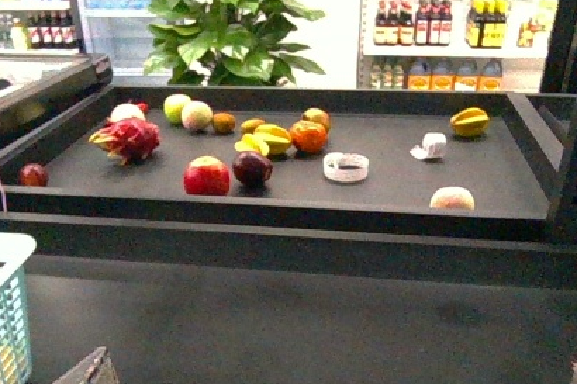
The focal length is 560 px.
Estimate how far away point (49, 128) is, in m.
1.308
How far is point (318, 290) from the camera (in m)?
0.844
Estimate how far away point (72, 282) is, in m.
0.874
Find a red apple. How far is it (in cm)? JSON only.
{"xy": [206, 176], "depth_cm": 109.8}
